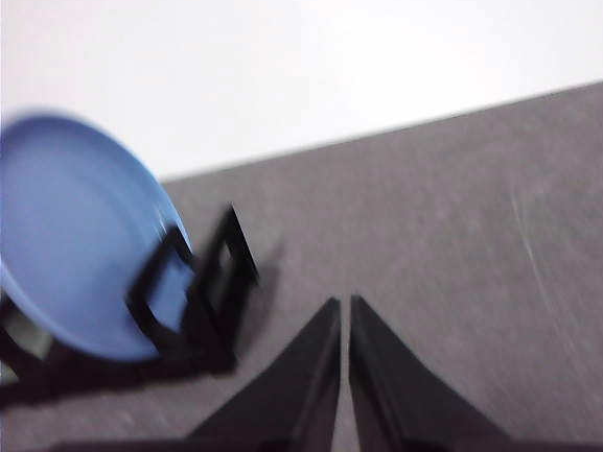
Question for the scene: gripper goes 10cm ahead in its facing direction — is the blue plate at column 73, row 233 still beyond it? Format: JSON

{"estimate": true}

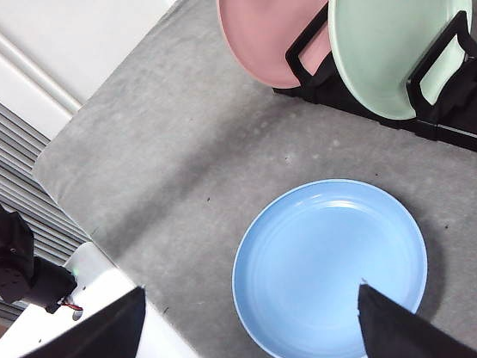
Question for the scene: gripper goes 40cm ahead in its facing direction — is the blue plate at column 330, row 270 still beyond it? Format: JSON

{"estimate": false}

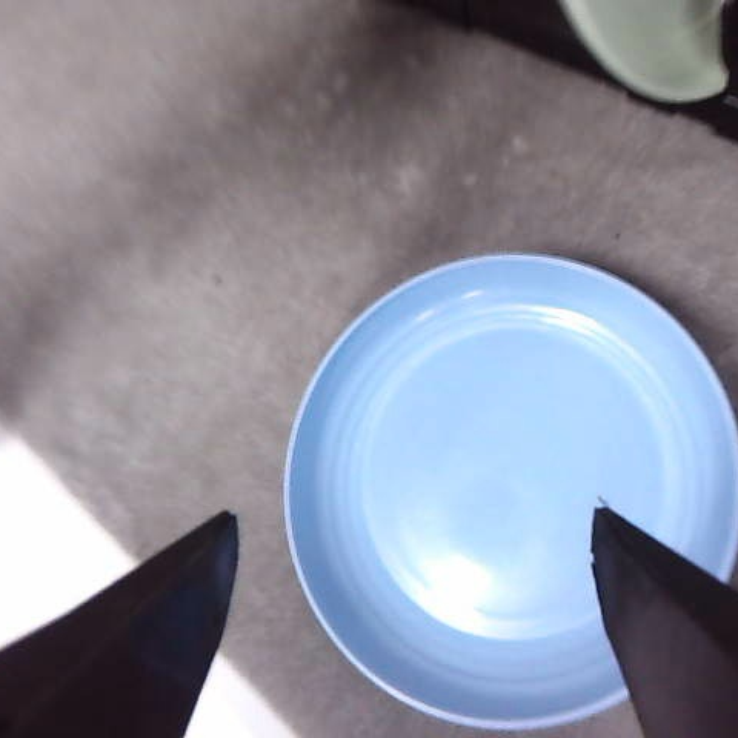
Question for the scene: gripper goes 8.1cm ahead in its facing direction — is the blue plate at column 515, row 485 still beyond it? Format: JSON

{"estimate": true}

